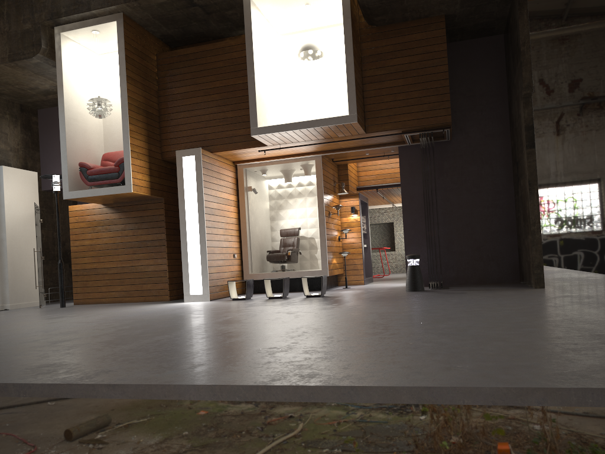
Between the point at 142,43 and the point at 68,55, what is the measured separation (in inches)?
60.5

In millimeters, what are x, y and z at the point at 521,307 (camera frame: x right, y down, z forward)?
(2530, 628, 6031)

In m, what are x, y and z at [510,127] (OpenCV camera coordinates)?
(4.19, -2.53, 10.53)

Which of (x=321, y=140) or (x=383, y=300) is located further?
(x=321, y=140)

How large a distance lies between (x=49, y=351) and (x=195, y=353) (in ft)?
5.16

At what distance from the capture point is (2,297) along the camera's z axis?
1165cm

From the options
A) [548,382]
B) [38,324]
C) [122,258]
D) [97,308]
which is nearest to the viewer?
[548,382]

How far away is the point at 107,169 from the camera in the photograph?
1047 centimetres

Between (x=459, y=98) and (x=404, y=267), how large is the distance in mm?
10341

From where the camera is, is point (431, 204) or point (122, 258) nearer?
point (431, 204)

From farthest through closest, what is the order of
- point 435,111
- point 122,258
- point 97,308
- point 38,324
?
point 122,258
point 97,308
point 435,111
point 38,324

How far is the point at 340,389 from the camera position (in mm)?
2825

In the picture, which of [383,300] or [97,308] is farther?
[97,308]

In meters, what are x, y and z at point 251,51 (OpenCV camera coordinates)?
(-0.95, -3.75, 9.71)

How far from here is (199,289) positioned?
34.5 ft

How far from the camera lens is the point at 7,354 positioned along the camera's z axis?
15.6ft

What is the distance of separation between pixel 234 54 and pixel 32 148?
20.8 ft

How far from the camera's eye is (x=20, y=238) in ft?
39.4

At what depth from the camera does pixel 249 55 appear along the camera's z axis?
383 inches

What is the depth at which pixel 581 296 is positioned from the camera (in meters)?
6.93

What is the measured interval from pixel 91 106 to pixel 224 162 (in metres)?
2.89

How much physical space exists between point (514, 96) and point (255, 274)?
21.3 ft

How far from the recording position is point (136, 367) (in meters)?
3.70
